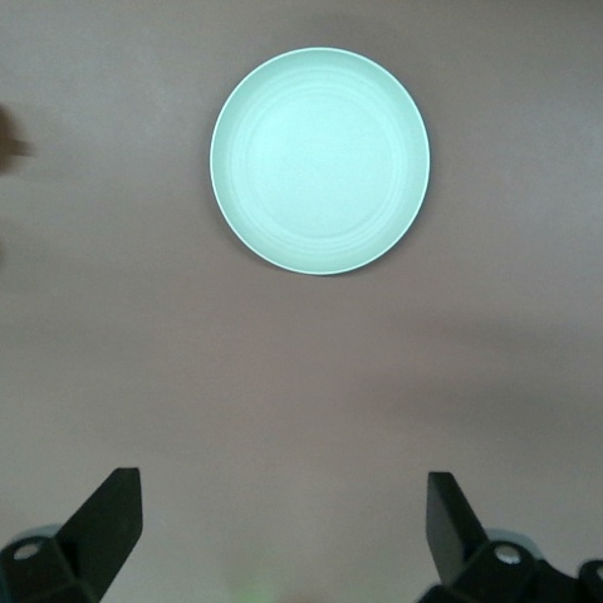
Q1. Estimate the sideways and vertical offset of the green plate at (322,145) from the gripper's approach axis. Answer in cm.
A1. It's 1.6 cm to the right and 18.5 cm up.

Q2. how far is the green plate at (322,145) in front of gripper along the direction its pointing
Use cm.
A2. Looks like 37.4 cm.

